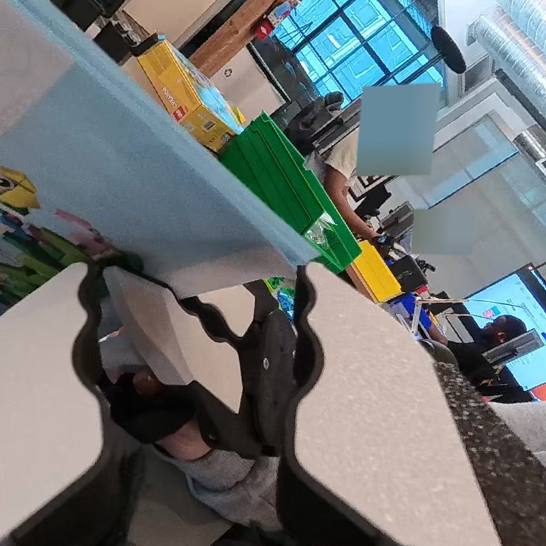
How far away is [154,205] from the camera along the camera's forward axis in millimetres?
137

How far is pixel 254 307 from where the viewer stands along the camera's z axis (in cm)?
24.6

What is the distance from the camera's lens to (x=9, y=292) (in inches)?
7.80

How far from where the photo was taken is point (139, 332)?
6.69 inches

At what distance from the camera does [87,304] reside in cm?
10.2

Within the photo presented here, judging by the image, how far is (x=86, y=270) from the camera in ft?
0.369

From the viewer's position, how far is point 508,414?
42.0cm

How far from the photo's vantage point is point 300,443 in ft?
0.248

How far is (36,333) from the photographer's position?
0.294 ft
